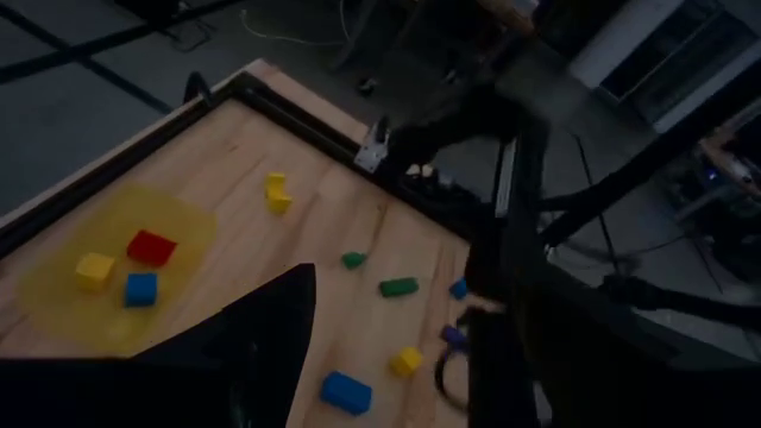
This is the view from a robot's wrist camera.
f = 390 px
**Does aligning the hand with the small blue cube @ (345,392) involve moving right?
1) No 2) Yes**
1

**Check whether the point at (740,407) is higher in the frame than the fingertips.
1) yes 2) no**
2

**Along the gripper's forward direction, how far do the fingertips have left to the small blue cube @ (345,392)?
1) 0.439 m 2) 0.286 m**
2

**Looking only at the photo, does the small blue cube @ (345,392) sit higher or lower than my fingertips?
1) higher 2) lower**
2

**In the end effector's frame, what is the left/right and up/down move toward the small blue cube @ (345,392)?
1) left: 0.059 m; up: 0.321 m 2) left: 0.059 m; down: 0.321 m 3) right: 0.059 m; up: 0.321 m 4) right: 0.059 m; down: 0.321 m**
2

